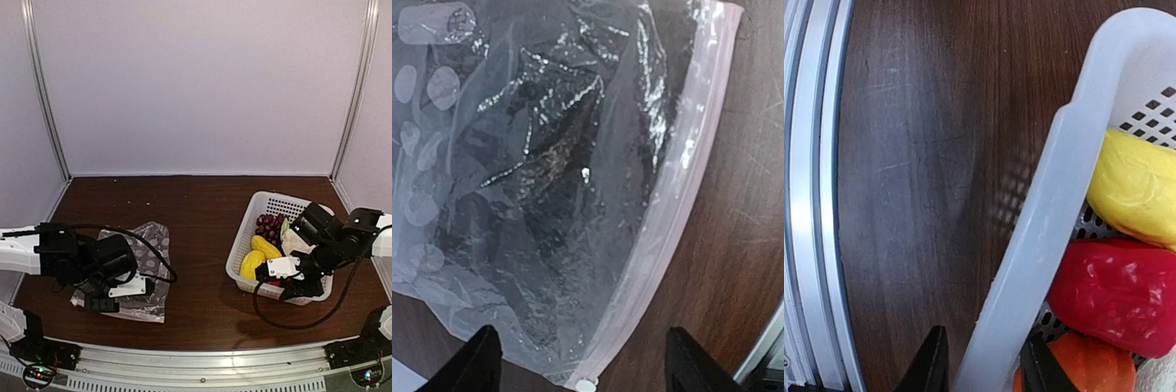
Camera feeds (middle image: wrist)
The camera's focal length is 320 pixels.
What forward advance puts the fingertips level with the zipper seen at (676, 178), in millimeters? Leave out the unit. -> 50
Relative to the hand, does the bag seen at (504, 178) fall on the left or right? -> left
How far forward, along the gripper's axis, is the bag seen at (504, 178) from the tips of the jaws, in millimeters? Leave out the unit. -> 107
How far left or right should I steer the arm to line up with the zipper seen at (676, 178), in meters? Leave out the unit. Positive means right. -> 0.037
